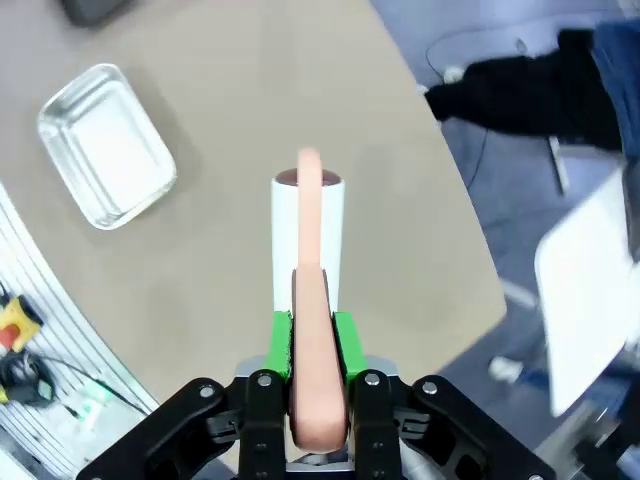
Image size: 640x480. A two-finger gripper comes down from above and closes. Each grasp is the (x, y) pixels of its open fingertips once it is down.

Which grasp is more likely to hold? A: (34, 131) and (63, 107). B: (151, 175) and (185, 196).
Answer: B

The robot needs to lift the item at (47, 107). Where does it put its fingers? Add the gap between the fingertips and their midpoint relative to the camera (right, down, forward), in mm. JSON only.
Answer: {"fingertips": [[46, 161], [76, 140]], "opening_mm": 52, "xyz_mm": [-326, -119, 363]}

